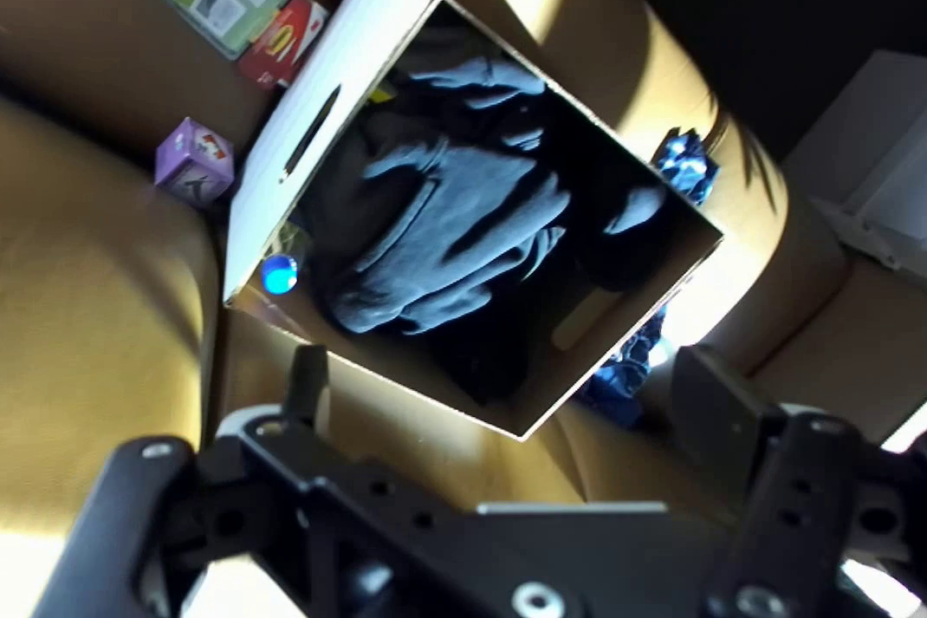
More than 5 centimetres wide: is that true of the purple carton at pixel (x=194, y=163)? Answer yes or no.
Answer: yes
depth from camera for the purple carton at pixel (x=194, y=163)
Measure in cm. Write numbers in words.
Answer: sixty-nine centimetres
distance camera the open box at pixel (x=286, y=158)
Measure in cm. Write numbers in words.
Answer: sixty centimetres
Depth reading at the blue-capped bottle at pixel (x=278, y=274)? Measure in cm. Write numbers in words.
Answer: sixty centimetres
